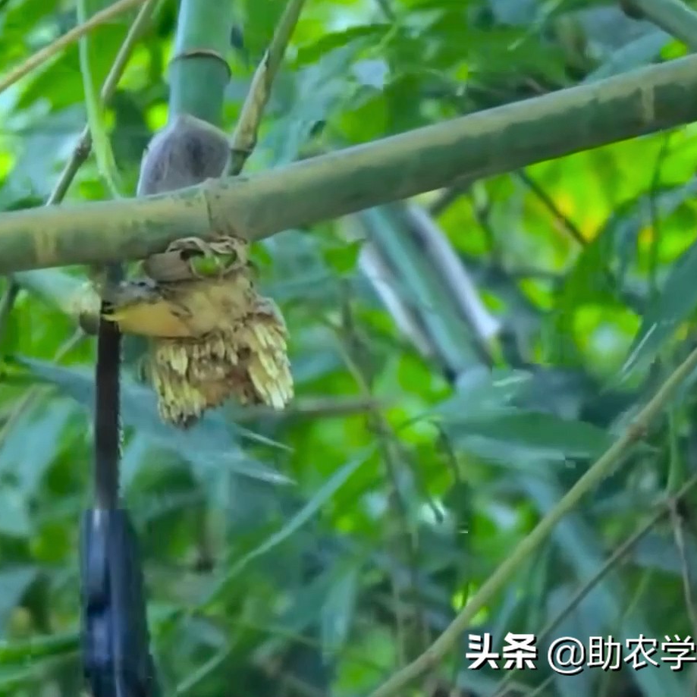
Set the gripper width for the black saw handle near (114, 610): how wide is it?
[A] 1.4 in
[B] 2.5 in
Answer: A
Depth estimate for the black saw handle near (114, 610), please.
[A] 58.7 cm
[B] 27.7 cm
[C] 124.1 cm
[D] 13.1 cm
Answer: C
